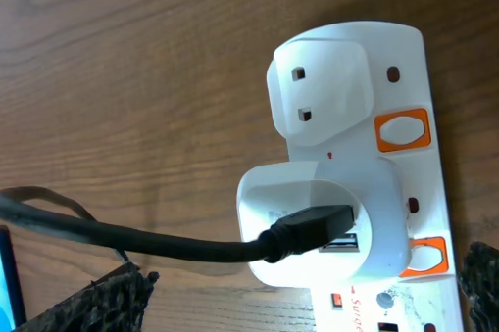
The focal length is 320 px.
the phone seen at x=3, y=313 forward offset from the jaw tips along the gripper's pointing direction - 0.160 metres.
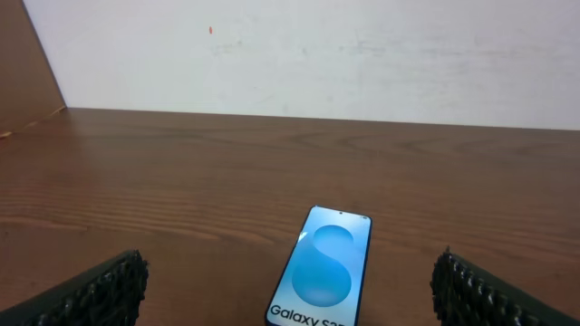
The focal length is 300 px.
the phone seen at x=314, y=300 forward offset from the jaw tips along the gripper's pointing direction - 0.107 metres.
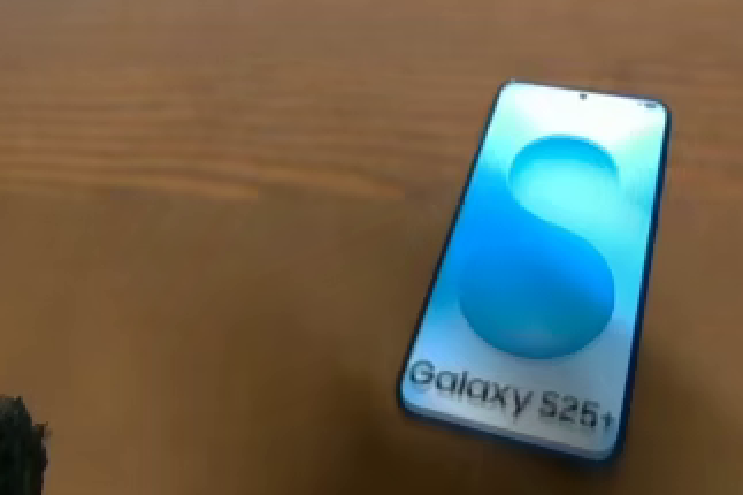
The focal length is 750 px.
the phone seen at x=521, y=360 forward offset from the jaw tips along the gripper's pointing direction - 0.127 metres.
